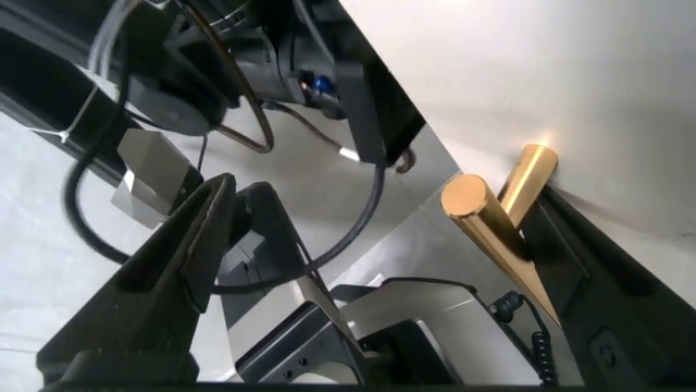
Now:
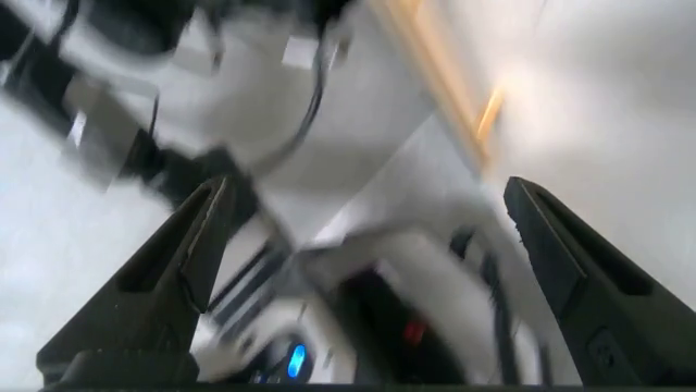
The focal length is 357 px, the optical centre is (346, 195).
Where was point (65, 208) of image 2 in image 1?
[128, 221]
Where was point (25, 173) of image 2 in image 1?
[97, 189]
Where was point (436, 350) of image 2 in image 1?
out of view
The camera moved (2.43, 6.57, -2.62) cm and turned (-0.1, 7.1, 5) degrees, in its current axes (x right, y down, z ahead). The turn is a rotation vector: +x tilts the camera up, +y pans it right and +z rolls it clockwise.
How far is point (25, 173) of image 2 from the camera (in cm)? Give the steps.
In image 1: (97, 189)
Lens distortion: small
With the camera's turn undone = (97, 189) rotated by (0.1, -7.1, -5) degrees = (25, 214)
Parallax in y = 214 - 173 = 41 px
Pixels from centre = 214 - 195 = 19 px
Depth = (focal length × move down - pixels from centre × move ahead) / parallax = (357 × 6.57 - 19 × (-2.62)) / 41 = (2345.49 - (-49.78)) / 41 = 2395.27 / 41 = 58.4 cm
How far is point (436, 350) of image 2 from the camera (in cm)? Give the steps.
In image 1: out of view, so can't triangulate
Depth ≈ 52.2 cm
